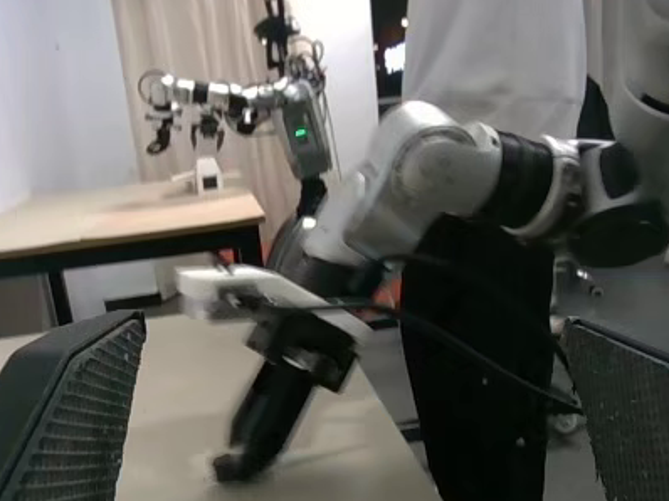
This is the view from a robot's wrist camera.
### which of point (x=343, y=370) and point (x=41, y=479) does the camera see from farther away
point (x=343, y=370)

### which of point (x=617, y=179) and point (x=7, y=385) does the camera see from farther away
point (x=617, y=179)

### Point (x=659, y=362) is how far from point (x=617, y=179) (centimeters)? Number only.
35.7

